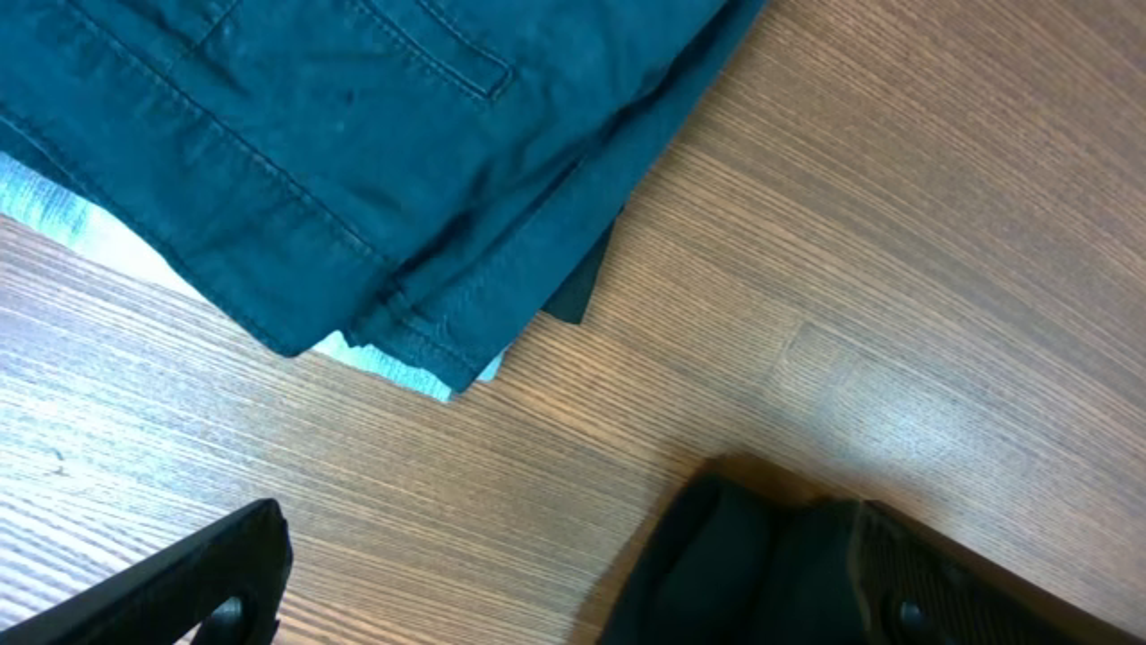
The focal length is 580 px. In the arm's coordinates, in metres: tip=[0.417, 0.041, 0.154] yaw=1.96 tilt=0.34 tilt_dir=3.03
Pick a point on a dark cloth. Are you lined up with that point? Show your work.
Dark cloth: pixel (371, 158)
Where the gripper would land: (511, 340)
Error right in the picture ≈ -0.042 m
Error up in the picture ≈ 0.068 m
Picture right, in the arm's axes = (cos(yaw), sin(yaw)) = (cos(1.96), sin(1.96)) = (-0.379, 0.925)
Picture up, in the arm's axes = (-sin(yaw), cos(yaw)) = (-0.925, -0.379)
Move = error right × picture right + error up × picture up = -0.042 × (-0.379, 0.925) + 0.068 × (-0.925, -0.379) = (-0.047, -0.065) m
Goal = tip + move = (0.417, 0.041) + (-0.047, -0.065) = (0.370, -0.024) m
Distance to move = √((-0.047)² + (-0.065)²) = 0.080 m
Lined up (within 0.02 m)? 0.080 ≥ 0.02, so no
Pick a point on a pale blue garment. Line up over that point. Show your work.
Pale blue garment: pixel (42, 205)
Where the gripper would land: (511, 340)
Error right in the picture ≈ -0.163 m
Error up in the picture ≈ 0.056 m
Picture right, in the arm's axes = (cos(yaw), sin(yaw)) = (cos(1.96), sin(1.96)) = (-0.379, 0.925)
Picture up, in the arm's axes = (-sin(yaw), cos(yaw)) = (-0.925, -0.379)
Move = error right × picture right + error up × picture up = -0.163 × (-0.379, 0.925) + 0.056 × (-0.925, -0.379) = (0.010, -0.172) m
Goal = tip + move = (0.417, 0.041) + (0.010, -0.172) = (0.427, -0.131) m
Distance to move = √(0.010² + (-0.172)²) = 0.172 m
Lined up before moving (within 0.02 m)? 0.172 ≥ 0.02, so no
